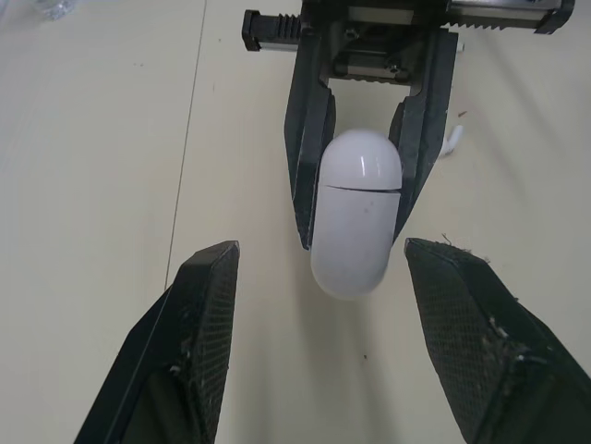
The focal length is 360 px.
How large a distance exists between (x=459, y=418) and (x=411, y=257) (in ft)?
0.116

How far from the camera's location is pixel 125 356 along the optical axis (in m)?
0.062

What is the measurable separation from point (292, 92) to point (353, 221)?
0.052m

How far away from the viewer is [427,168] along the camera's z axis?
4.09 inches

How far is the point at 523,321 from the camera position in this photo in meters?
0.062

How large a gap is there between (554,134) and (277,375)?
21.7 cm

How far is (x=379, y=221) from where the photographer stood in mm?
93

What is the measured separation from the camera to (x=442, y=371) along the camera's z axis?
82 mm

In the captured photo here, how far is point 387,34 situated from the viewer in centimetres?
12.0

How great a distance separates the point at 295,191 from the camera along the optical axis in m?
0.109

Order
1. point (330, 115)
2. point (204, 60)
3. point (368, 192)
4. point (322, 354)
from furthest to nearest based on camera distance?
point (204, 60) → point (322, 354) → point (330, 115) → point (368, 192)

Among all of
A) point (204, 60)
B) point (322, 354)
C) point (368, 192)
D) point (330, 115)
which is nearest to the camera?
point (368, 192)

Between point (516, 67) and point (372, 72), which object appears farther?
point (516, 67)

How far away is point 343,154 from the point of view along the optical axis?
0.096 m

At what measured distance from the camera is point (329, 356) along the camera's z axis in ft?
0.645

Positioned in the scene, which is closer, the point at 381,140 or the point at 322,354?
the point at 381,140

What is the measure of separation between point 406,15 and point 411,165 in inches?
1.90

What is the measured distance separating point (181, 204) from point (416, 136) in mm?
218

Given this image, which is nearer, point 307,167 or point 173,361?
point 173,361

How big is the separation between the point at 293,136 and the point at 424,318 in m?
0.065

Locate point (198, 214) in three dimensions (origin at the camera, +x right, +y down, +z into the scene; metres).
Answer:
(-0.074, -0.006, 0.275)

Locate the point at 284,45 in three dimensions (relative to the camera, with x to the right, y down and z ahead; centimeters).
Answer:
(-0.4, -6.6, 13.6)

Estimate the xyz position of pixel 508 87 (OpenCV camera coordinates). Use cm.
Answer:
(14.3, -9.1, 24.3)
